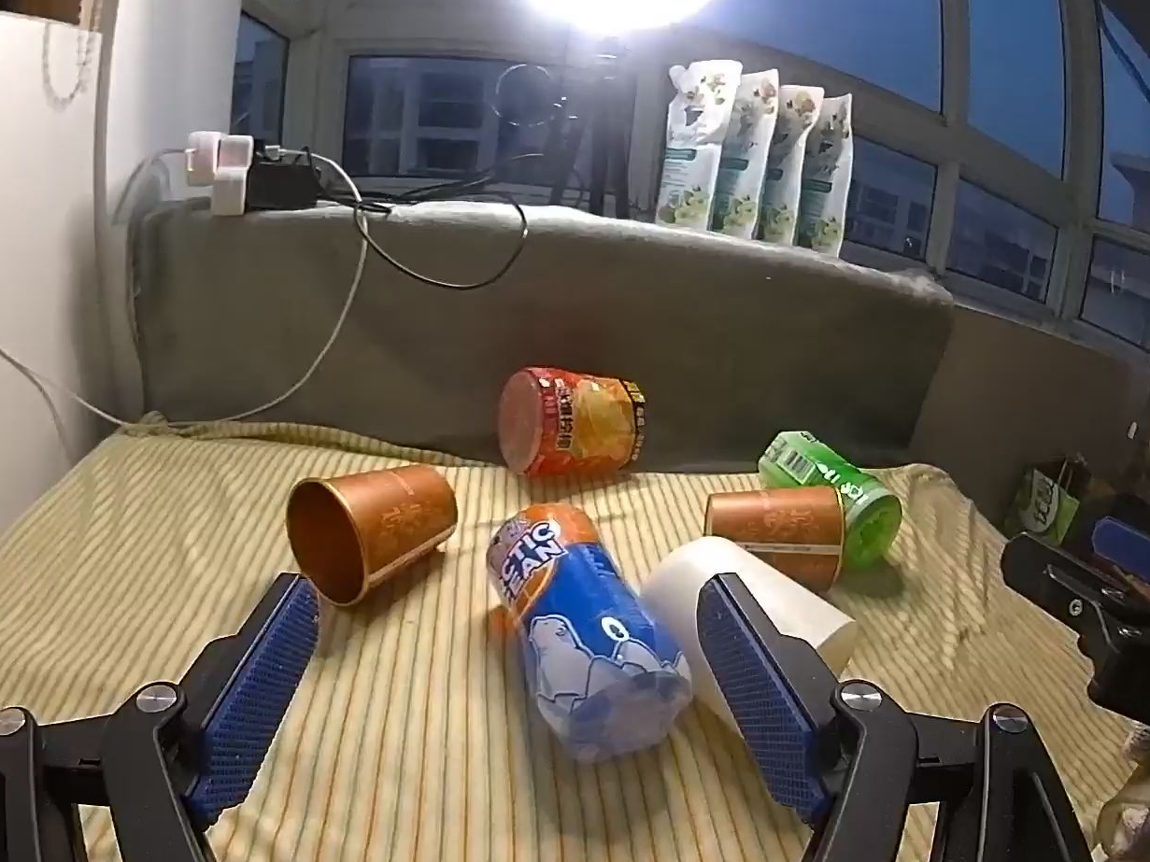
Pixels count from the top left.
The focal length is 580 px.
Imagine arms parked at each side of the frame. Which arm, right or left, would need to stretch more to reach the orange printed cup at 361,528?
Right.
If the orange printed cup at 361,528 slid sideways at a constant speed, which way, left or right, would get it out of the photo sooner?
Left.
